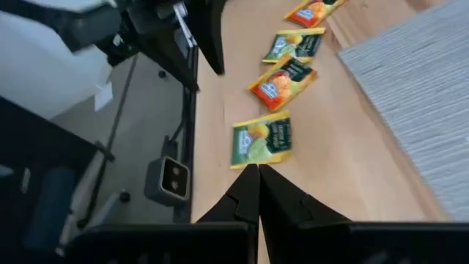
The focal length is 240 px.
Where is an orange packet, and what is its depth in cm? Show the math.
Pixel: (289, 77)
Edge pixels: (262, 100), (303, 64)
Span in pixels = sqrt((303 - 262)^2 + (100 - 64)^2) = 55 px
Actual span: about 7.5 cm
Distance = focal length * actual span / span in pixels = 240 * 7.5 / 55 = 32.7 cm
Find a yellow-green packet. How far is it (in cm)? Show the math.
Pixel: (261, 134)
Edge pixels: (232, 144), (291, 135)
Span in pixels = sqrt((291 - 232)^2 + (144 - 135)^2) = 60 px
Actual span: about 7.6 cm
Distance = focal length * actual span / span in pixels = 240 * 7.6 / 60 = 30.4 cm
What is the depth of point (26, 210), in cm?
105.7
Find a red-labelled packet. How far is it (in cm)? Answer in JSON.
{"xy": [311, 11], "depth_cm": 36.9}
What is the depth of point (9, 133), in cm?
150.3
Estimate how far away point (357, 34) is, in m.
0.306
